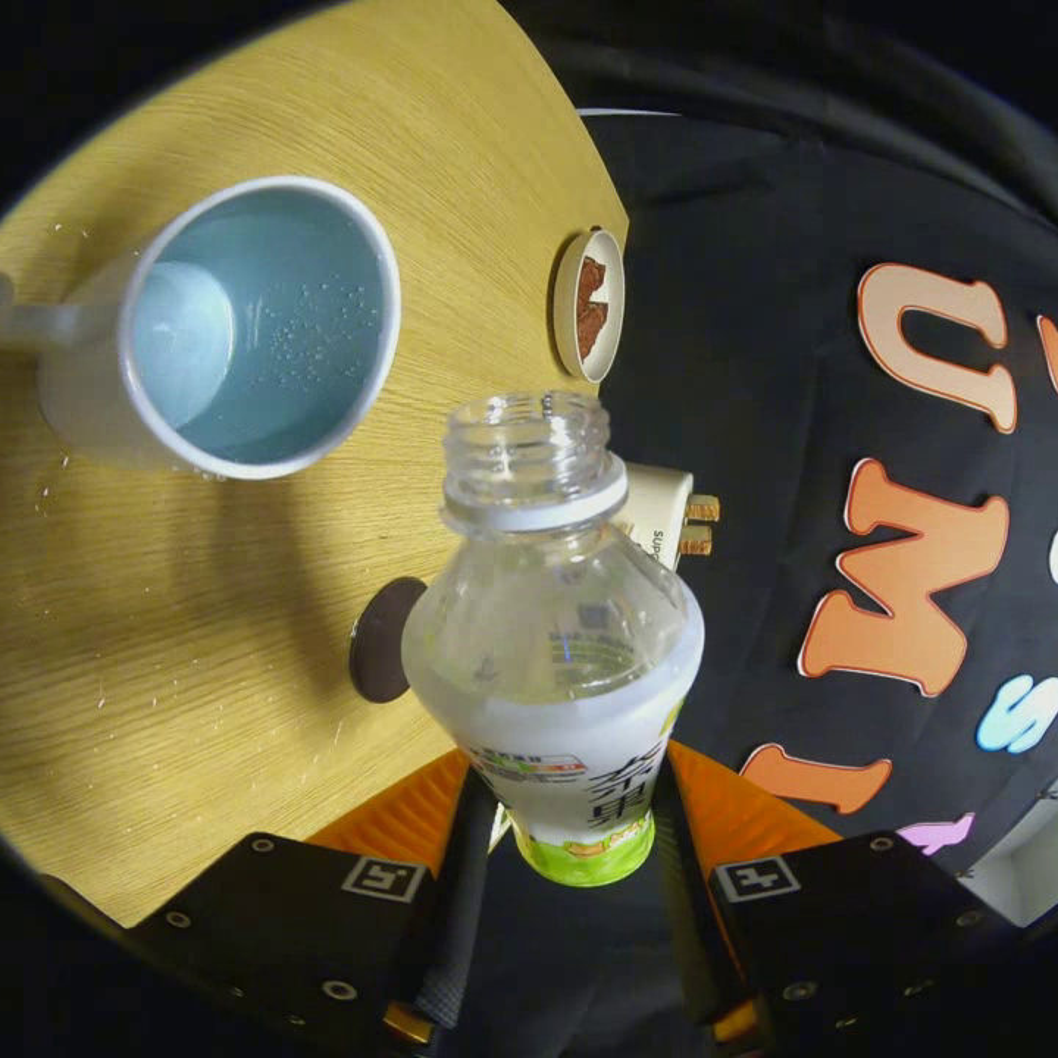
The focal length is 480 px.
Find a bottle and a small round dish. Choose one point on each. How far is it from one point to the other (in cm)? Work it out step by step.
Bottle: at (554, 622), depth ≈ 8.2 cm
Small round dish: at (594, 362), depth ≈ 56.7 cm
Gap across the image ≈ 28.5 cm
Depth gap = 56.7 - 8.2 = 48.5 cm
Total distance = sqrt(gap across the image^2 + depth gap^2) = sqrt(28.5^2 + 48.5^2) = 56.3 cm
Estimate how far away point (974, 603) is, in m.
0.55
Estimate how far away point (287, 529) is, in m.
0.24
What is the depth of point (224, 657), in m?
0.20
